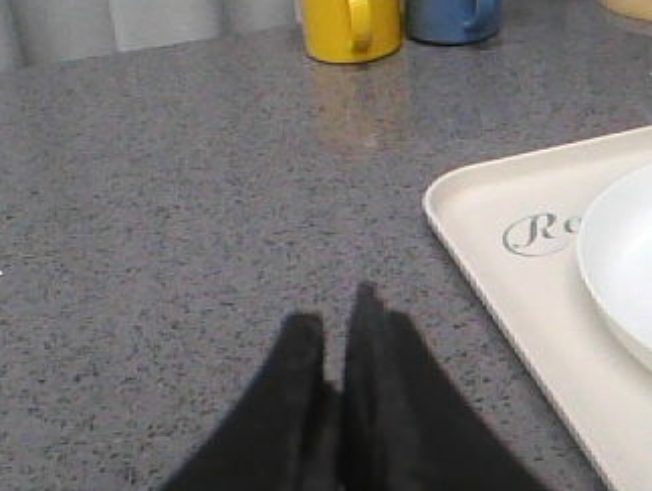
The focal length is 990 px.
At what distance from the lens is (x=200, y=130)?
0.589 meters

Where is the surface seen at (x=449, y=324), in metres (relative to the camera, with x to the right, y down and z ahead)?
(0.050, 0.032, 0.402)

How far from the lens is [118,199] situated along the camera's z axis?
52.4 cm

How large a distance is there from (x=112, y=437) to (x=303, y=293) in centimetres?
10.4

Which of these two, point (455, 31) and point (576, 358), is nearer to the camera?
point (576, 358)

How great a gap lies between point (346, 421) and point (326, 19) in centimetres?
54.8

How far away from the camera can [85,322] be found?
1.414 feet

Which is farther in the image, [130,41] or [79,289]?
[130,41]

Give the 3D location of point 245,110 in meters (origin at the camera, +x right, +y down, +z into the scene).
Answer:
(-0.050, -0.084, 0.609)

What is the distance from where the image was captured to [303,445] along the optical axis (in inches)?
3.53

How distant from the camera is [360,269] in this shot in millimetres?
442

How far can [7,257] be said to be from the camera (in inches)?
19.11

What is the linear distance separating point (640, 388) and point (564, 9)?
41.9cm

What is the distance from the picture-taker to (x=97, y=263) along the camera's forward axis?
0.471m

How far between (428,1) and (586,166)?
21.1cm

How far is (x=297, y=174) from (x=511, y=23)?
252mm

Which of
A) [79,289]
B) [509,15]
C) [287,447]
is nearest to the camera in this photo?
[287,447]

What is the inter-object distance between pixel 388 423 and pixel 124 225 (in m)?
0.422

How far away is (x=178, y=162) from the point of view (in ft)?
1.821

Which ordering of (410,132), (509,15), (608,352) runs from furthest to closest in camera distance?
1. (509,15)
2. (410,132)
3. (608,352)

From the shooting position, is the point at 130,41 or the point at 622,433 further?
the point at 130,41

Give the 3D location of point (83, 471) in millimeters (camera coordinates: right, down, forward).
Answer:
(-83, 77, 354)

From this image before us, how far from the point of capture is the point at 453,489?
0.262 ft
